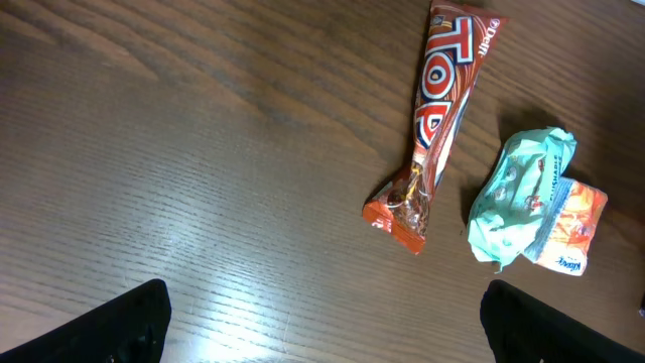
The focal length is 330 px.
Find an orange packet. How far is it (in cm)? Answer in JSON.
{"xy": [465, 26], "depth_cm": 21.5}
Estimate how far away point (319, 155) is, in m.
0.244
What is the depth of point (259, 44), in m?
0.221
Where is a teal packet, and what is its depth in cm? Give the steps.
Position in the image: (514, 200)
Opposite edges: (484, 261), (551, 127)
Span in pixels = √((551 - 484)² + (261 - 127)²) = 150 px
True span ≈ 11.2 cm
Depth = focal length · true span / span in pixels = 330 · 11.2 / 150 = 24.6 cm
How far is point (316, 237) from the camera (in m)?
0.257
